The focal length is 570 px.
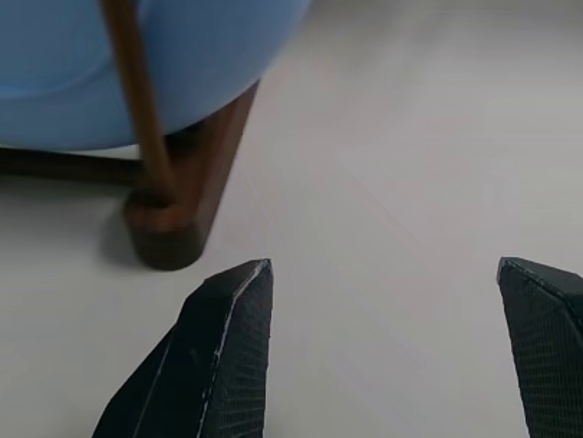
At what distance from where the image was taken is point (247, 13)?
14.6 centimetres

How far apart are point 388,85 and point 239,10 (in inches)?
5.24

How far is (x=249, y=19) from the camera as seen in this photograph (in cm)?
14.8

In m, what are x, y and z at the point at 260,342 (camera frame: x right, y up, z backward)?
(-0.005, -0.020, -0.091)

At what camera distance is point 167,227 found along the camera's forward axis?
0.181 m

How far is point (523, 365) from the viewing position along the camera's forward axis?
8.9 centimetres

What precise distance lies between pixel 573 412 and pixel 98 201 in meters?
0.183

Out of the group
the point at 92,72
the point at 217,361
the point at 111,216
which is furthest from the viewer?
the point at 111,216

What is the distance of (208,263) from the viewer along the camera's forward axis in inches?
7.70

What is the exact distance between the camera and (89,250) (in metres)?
0.200

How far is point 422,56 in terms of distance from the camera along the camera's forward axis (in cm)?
27.9

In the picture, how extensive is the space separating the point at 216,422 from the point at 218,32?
109 mm

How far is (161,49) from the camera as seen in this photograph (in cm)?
14.7

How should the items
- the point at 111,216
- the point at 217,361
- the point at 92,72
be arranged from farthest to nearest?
the point at 111,216
the point at 92,72
the point at 217,361

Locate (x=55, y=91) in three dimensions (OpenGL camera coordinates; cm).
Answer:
(-6.4, 3.5, -16.0)

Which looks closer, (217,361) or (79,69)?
(217,361)

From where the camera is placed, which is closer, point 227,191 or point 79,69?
point 79,69

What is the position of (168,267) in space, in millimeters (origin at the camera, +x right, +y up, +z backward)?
(-40, -16, -191)

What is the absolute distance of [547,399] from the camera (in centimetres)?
7.8

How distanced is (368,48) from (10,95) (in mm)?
176

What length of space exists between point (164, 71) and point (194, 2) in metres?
0.023
